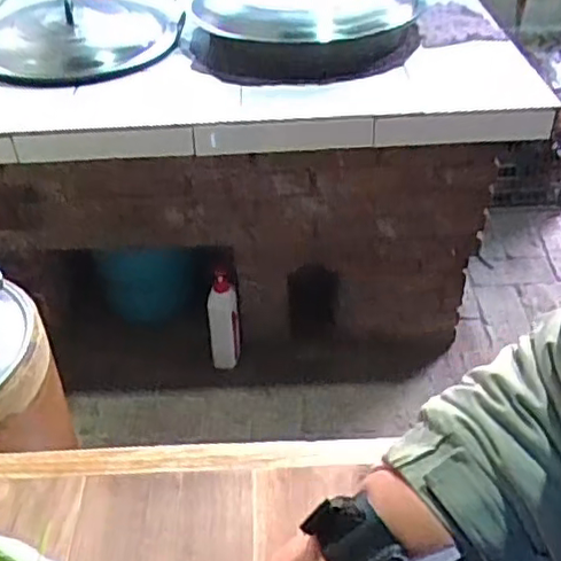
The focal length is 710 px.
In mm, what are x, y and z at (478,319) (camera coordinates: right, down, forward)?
(525, 103, 1884)

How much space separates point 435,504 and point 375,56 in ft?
4.13

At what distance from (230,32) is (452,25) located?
0.59m

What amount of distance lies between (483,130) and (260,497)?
917mm

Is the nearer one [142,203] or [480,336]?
[142,203]

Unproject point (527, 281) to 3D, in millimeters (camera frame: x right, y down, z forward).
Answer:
(704, 3, 2036)

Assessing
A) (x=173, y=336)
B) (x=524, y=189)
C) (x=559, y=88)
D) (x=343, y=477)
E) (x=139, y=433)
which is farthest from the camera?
(x=524, y=189)

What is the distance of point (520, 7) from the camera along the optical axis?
2.41m

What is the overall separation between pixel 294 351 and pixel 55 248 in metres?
0.63

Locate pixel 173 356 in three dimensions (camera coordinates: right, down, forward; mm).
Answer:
(-291, 207, 1929)

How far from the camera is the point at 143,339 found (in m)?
1.87

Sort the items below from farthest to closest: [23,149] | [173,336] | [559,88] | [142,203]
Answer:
[559,88] → [173,336] → [142,203] → [23,149]

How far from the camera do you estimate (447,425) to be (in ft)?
1.25

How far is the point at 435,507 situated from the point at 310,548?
6.8 centimetres

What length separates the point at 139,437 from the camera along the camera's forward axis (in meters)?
1.67

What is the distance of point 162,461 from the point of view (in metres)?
0.75

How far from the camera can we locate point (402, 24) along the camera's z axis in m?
1.55

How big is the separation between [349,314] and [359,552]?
1379 millimetres

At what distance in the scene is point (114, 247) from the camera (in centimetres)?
160.2

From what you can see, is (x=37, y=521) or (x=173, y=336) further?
(x=173, y=336)

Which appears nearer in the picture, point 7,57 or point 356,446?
point 356,446

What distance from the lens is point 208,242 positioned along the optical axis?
1.60 m

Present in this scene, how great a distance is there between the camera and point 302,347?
179.9 centimetres
